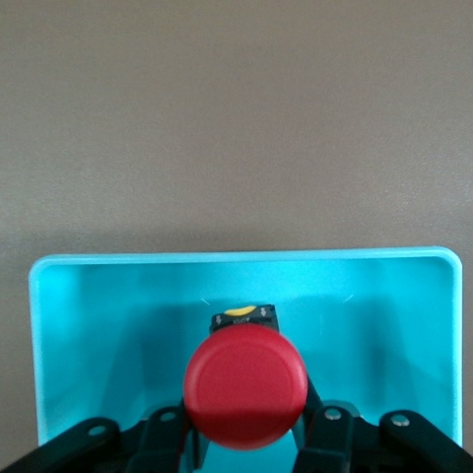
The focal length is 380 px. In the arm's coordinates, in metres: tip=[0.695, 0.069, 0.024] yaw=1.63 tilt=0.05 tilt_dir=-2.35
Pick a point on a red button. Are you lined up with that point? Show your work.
Red button: at (244, 393)
Where the gripper would land: (254, 385)
Offset right in the picture ≈ 0.002 m
Offset up in the picture ≈ 0.018 m (measured in the arm's xy plane; from this camera angle, the point appears below the landing spot)
Picture right, in the arm's axes = (cos(yaw), sin(yaw)) = (cos(1.63), sin(1.63)) = (-0.059, 0.998)
Picture up, in the arm's axes = (-sin(yaw), cos(yaw)) = (-0.998, -0.059)
Move = offset right * picture right + offset up * picture up = 0.002 * (-0.059, 0.998) + 0.018 * (-0.998, -0.059) = (-0.018, 0.001) m
Goal = tip + move = (0.695, 0.069) + (-0.018, 0.001) = (0.677, 0.070) m
Distance to move = sqrt((-0.018)^2 + 0.001^2) = 0.018 m
Lined up (within 0.02 m)? 0.018 < 0.02, so yes
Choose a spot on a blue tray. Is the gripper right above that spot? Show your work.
Blue tray: at (393, 296)
Where the gripper would land: (254, 385)
Offset right in the picture ≈ 0.065 m
Offset up in the picture ≈ 0.034 m
Picture right, in the arm's axes = (cos(yaw), sin(yaw)) = (cos(1.63), sin(1.63)) = (-0.059, 0.998)
Picture up, in the arm's axes = (-sin(yaw), cos(yaw)) = (-0.998, -0.059)
Move = offset right * picture right + offset up * picture up = 0.065 * (-0.059, 0.998) + 0.034 * (-0.998, -0.059) = (-0.038, 0.063) m
Goal = tip + move = (0.695, 0.069) + (-0.038, 0.063) = (0.657, 0.132) m
Distance to move = sqrt((-0.038)^2 + 0.063^2) = 0.074 m
Lined up (within 0.02 m)? 0.074 >= 0.02, so no
